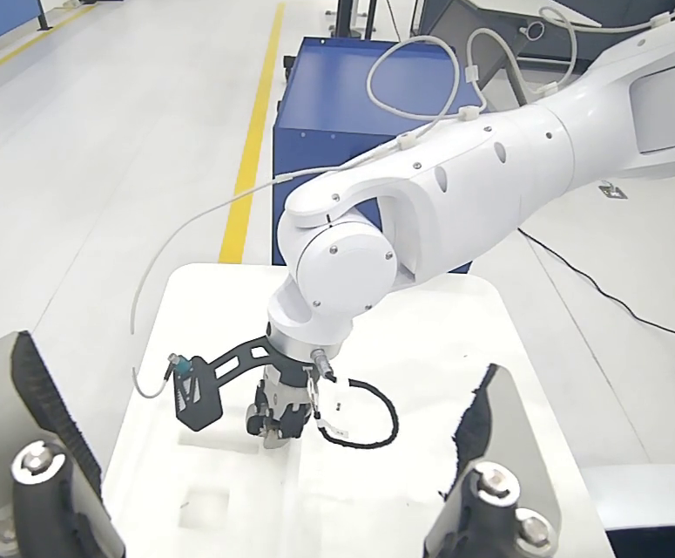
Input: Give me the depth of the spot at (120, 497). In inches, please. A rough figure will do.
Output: Close to 16 inches.
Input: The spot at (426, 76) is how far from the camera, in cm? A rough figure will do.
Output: It's roughly 105 centimetres from the lens.
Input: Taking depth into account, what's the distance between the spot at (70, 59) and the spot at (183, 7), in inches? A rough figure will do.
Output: They're about 80 inches apart.
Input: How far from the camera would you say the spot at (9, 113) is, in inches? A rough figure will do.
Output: Somewhere near 105 inches.
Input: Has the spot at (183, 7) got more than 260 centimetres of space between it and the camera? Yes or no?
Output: yes
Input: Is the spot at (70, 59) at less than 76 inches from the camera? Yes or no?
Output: no
